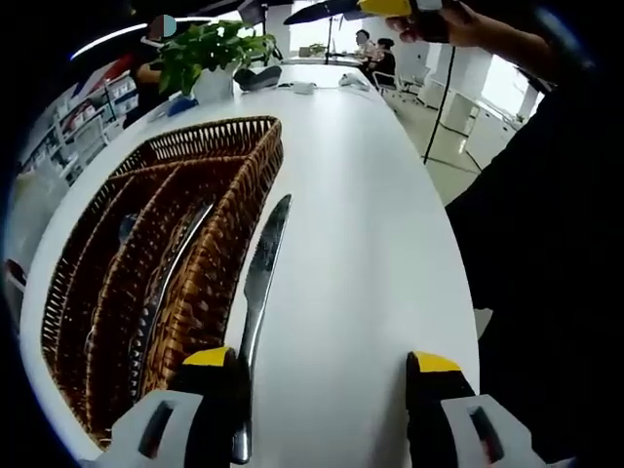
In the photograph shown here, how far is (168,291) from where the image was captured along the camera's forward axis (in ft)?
0.414

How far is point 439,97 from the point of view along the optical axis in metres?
2.550

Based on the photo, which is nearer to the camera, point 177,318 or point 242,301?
point 177,318

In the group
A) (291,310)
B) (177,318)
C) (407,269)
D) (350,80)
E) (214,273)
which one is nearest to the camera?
(177,318)

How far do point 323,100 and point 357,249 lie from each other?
0.431m

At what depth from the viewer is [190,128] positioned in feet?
0.651

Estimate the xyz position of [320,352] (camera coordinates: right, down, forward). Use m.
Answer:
(-0.003, 0.063, 0.121)

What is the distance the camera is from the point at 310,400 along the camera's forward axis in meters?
0.103

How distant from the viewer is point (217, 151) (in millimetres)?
230

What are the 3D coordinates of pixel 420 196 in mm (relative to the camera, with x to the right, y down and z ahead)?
(109, -65, 210)

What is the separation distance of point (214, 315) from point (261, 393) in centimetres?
5.7

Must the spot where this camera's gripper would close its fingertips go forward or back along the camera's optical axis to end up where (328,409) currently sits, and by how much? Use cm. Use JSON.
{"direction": "back", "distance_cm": 2.4}

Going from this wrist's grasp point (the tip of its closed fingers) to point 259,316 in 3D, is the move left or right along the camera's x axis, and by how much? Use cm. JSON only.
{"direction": "left", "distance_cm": 4.1}

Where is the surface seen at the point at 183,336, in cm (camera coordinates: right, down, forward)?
(-6.8, 4.0, 7.6)

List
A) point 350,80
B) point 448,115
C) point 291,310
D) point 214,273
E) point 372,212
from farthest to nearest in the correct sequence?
point 448,115 > point 350,80 > point 372,212 > point 291,310 > point 214,273

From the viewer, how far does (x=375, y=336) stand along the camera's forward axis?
5.02 inches

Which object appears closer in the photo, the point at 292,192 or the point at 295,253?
the point at 295,253

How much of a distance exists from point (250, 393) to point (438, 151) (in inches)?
95.23

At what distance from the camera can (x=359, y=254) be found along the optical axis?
16.2 cm

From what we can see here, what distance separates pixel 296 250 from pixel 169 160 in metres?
0.273

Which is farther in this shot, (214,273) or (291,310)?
(291,310)

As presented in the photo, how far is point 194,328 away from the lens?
0.086 meters

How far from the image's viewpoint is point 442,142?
1951mm

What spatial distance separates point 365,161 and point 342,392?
0.246m

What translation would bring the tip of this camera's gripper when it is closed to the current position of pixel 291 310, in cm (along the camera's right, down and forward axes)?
(-2.0, -1.2, 1.0)

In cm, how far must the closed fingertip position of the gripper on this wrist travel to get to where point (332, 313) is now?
1.7

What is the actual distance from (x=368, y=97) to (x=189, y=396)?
25.71 inches
